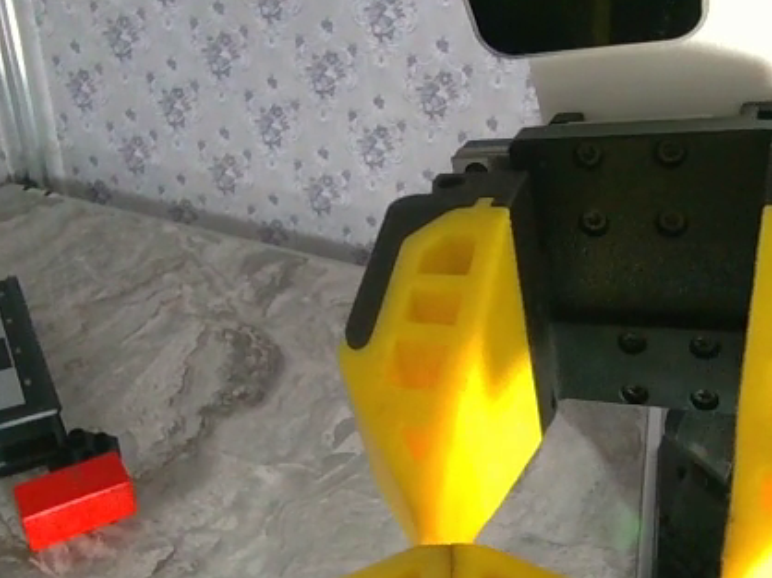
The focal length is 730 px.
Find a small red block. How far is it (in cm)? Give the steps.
Location: (85, 495)
Edge pixels: (63, 467), (87, 531)
Span in pixels = √((87 − 63)² + (531 − 467)²) = 68 px
Real span ≈ 4.1 cm
Depth = focal length × real span / span in pixels = 730 × 4.1 / 68 = 44.0 cm
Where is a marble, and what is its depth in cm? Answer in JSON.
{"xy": [189, 338], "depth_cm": 59.9}
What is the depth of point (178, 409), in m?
0.529
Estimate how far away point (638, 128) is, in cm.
14.2
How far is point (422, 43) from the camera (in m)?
0.678
